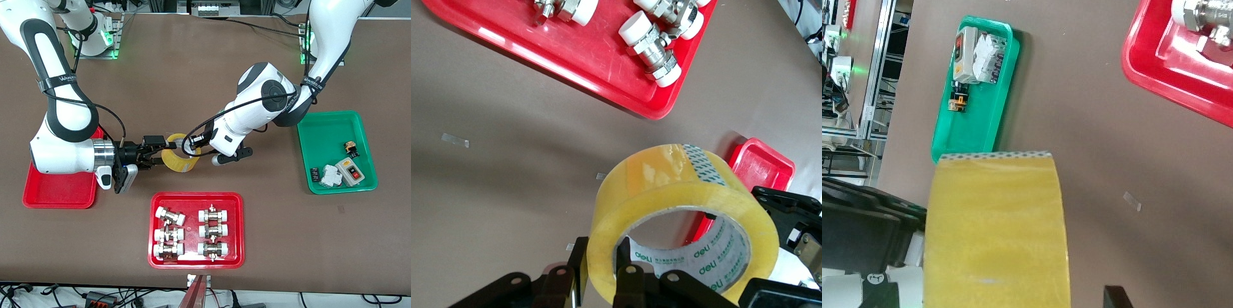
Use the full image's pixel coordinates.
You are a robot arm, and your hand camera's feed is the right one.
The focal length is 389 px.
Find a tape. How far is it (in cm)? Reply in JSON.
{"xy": [998, 265], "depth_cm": 13.4}
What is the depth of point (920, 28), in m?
1.22
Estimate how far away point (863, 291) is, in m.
0.85
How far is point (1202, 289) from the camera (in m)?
0.35
